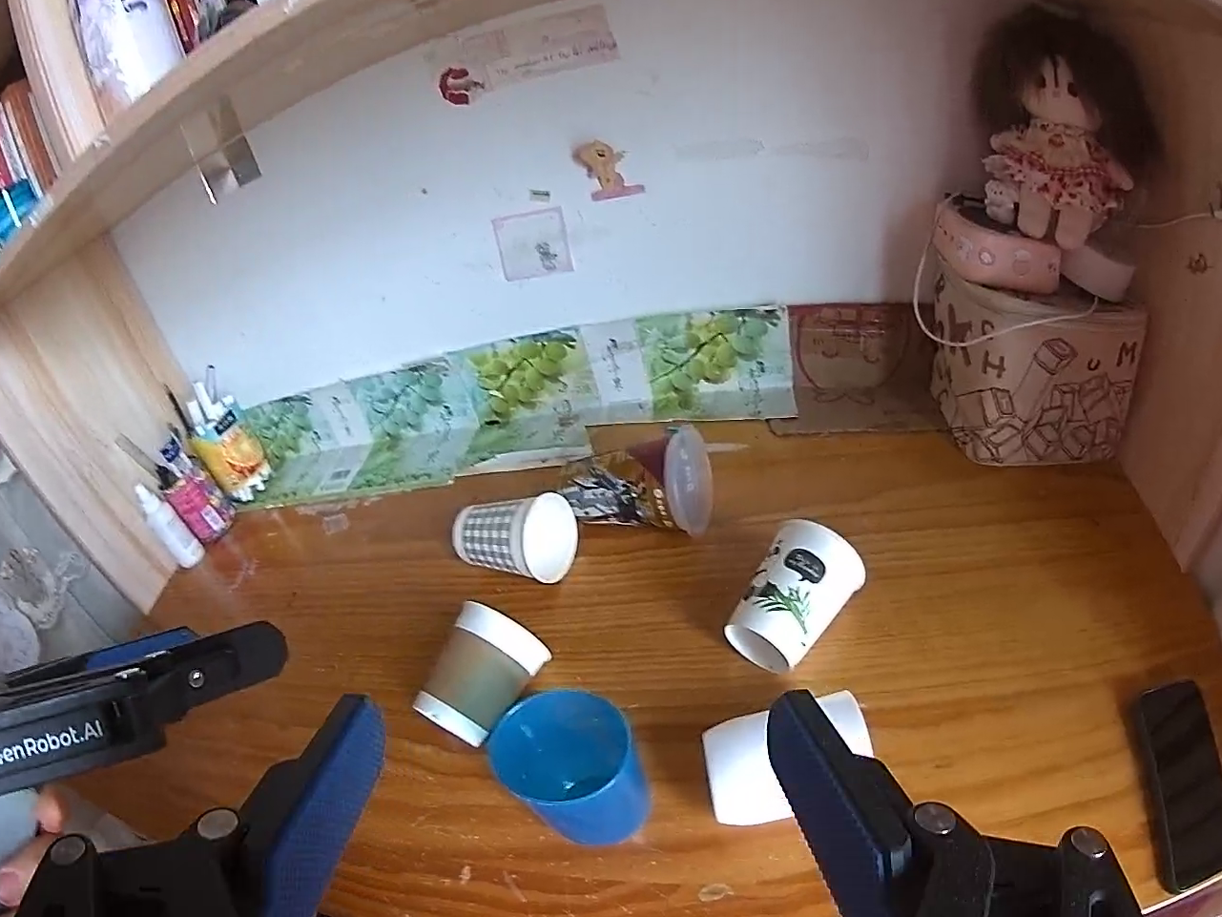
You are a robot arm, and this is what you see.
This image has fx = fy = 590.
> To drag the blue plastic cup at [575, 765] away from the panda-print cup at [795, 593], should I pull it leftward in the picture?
yes
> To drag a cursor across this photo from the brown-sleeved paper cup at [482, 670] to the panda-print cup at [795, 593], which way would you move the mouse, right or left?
right
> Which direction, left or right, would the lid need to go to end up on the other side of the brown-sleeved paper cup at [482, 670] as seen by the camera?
left
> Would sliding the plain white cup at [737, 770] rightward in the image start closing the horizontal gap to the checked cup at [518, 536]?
no
